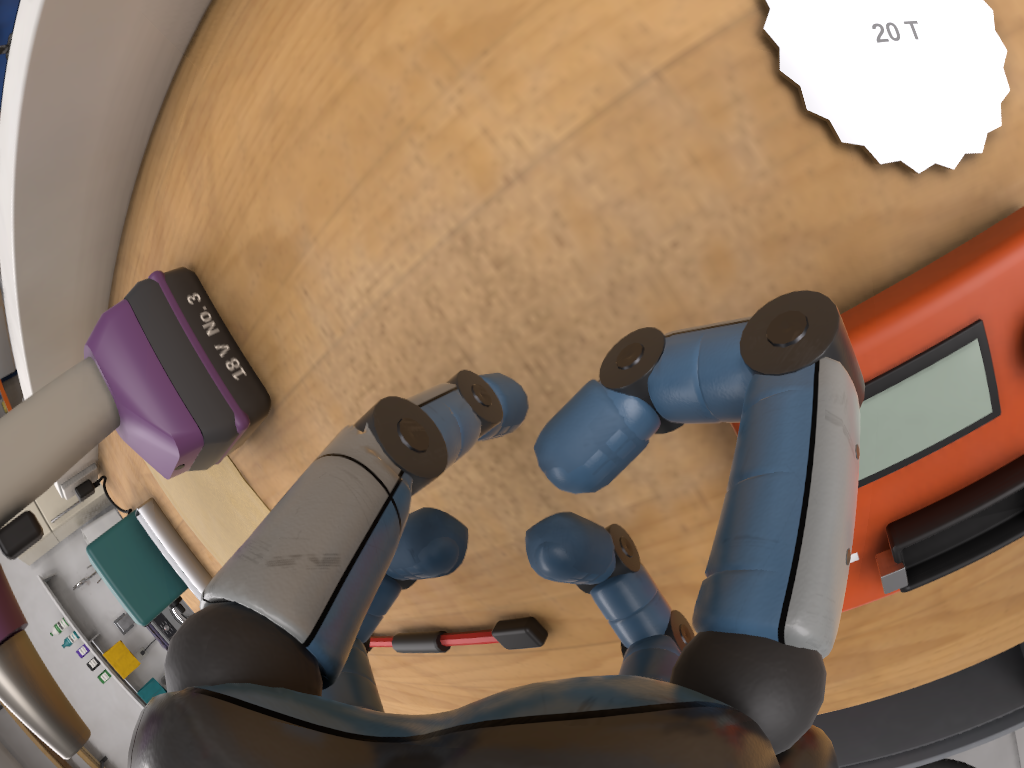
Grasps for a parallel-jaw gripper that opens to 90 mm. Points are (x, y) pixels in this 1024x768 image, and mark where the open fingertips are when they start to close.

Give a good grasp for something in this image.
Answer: [[446, 620], [474, 648]]

